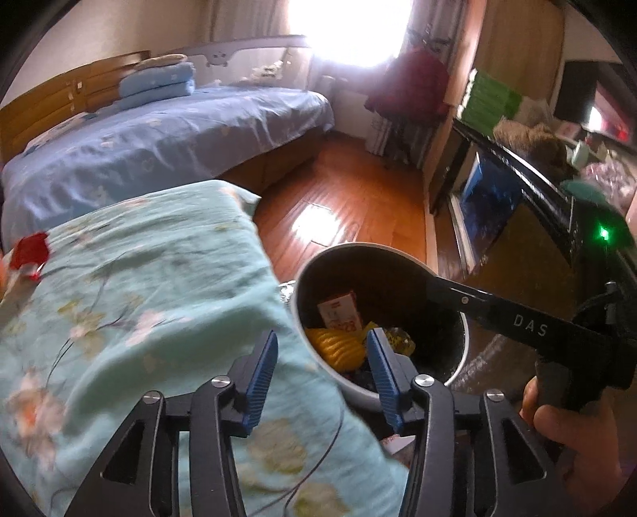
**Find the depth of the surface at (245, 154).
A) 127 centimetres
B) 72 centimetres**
B) 72 centimetres

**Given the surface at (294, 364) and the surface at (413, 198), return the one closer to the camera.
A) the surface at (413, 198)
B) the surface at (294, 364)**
B) the surface at (294, 364)

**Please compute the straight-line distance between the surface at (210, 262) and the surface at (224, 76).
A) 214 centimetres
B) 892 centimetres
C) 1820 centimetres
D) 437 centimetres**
A) 214 centimetres

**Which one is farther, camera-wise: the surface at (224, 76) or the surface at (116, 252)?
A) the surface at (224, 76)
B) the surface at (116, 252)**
A) the surface at (224, 76)

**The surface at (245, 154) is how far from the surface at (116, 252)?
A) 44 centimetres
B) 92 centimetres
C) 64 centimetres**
C) 64 centimetres

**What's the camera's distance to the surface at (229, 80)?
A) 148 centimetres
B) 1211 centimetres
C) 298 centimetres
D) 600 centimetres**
A) 148 centimetres

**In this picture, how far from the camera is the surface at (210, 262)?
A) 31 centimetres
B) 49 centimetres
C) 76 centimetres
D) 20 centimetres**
D) 20 centimetres

